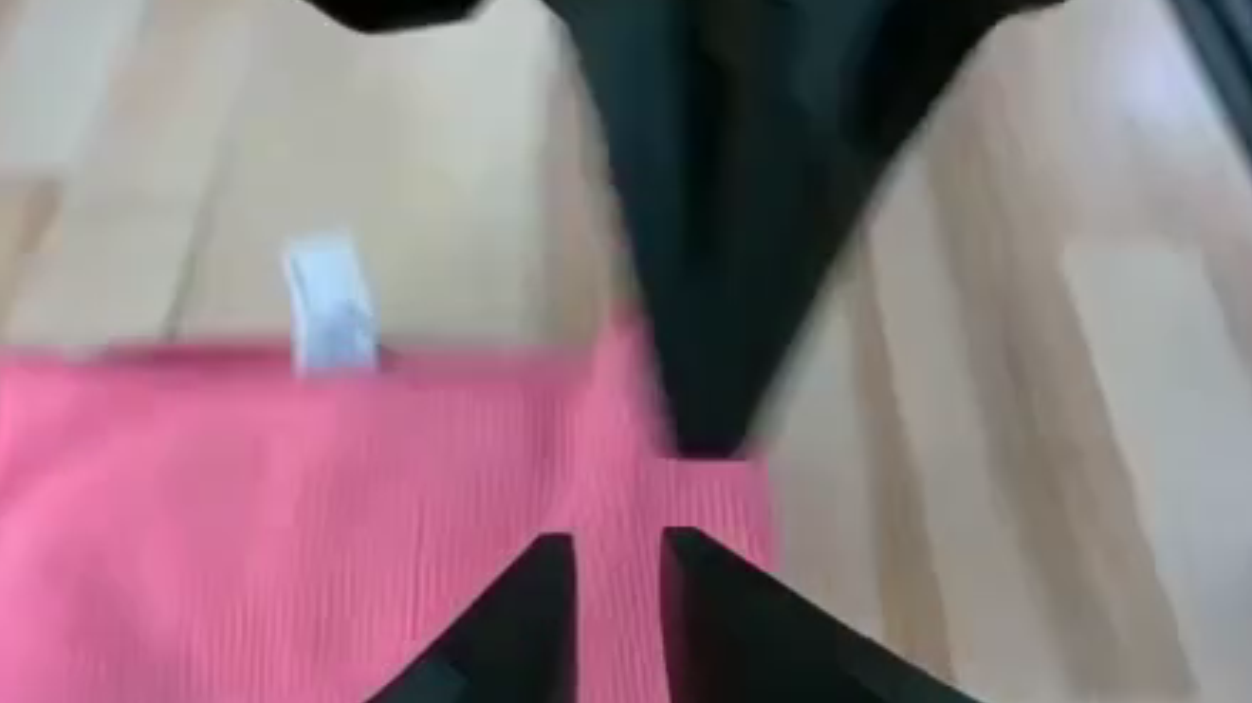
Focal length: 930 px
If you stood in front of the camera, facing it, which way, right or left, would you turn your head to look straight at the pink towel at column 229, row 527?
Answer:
right
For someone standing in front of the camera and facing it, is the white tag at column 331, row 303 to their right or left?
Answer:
right
